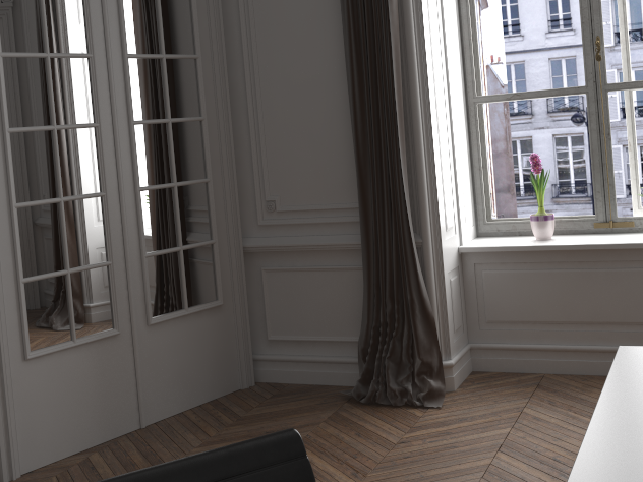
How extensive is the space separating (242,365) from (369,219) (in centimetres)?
112

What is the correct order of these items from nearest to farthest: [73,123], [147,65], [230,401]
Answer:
[73,123] < [147,65] < [230,401]

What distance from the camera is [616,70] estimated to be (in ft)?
24.7

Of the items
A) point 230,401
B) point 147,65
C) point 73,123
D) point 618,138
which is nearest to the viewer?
point 73,123

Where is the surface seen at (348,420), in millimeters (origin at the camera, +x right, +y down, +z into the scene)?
(127, 849, 4382)

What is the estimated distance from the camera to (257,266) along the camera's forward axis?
201 inches

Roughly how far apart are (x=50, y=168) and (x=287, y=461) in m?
2.98

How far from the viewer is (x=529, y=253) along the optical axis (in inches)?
190

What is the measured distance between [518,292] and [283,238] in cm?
130

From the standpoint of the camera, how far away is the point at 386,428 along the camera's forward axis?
166 inches

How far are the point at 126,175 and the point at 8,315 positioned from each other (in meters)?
0.90

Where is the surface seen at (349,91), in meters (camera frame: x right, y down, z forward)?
(0.15, -0.78, 4.65)

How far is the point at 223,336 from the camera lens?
4.94 metres

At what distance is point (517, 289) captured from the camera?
16.0 feet

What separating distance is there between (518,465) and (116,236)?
211 cm

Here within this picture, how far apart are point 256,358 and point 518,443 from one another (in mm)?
1727

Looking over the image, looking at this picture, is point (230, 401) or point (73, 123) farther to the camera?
point (230, 401)

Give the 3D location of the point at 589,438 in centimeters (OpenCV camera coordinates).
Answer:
(52, 38, 179)

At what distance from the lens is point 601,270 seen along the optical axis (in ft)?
15.4

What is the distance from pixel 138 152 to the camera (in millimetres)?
4460

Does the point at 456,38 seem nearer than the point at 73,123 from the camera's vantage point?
No

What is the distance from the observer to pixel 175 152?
4645 mm
